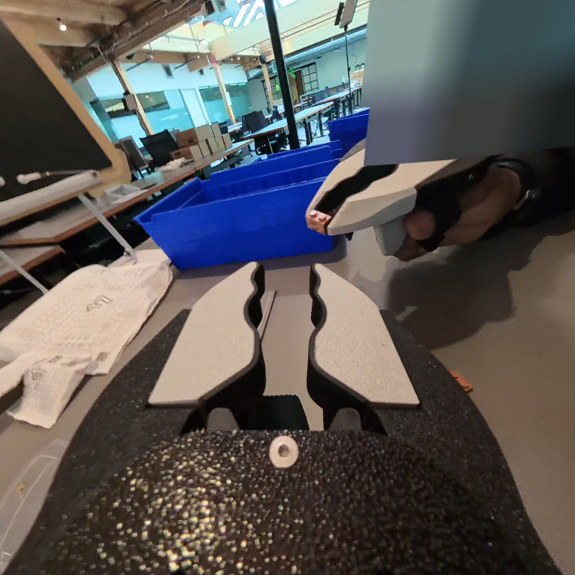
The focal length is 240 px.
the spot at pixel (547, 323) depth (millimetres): 189
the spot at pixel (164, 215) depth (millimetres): 338
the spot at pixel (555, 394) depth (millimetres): 152
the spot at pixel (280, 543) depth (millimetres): 38
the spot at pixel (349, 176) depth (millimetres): 170
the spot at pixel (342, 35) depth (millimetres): 4839
